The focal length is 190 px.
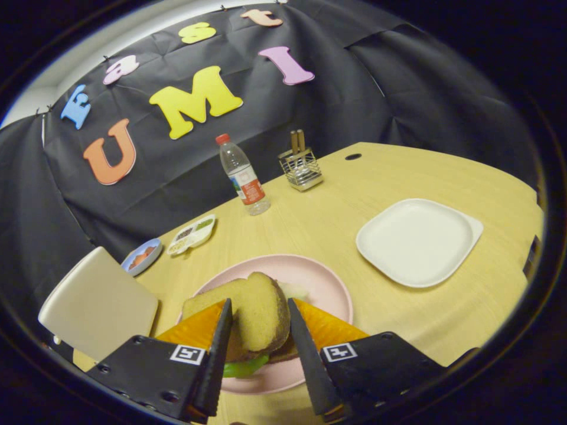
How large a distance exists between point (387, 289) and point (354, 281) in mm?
42

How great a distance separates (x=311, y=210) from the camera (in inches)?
15.05

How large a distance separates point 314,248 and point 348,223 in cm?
7.4

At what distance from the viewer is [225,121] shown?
68.7 cm

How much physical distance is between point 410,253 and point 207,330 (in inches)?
8.36

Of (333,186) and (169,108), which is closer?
(333,186)

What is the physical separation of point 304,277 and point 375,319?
0.101m

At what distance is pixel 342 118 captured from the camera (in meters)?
0.774

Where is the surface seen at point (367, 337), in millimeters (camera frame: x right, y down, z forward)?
(45, 72, 69)

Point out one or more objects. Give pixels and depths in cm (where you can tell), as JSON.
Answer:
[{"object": "bottom slice", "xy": [285, 354]}, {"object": "top slice", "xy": [258, 316], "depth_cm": 11.4}, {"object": "bench", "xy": [329, 200], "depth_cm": 38.7}, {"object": "wire holder", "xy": [300, 168]}, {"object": "bottle", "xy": [243, 175], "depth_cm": 41.7}, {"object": "toaster", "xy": [99, 307]}]

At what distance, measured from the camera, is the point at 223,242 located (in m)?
0.407

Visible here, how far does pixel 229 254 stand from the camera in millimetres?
351

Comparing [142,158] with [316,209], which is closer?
[316,209]

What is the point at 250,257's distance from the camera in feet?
1.037

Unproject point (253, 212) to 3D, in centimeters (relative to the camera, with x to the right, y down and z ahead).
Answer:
(-7.4, -0.1, 45.9)

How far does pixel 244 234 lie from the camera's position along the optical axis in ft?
1.321

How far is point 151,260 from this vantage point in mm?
440

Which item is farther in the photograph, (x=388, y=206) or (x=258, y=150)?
(x=258, y=150)
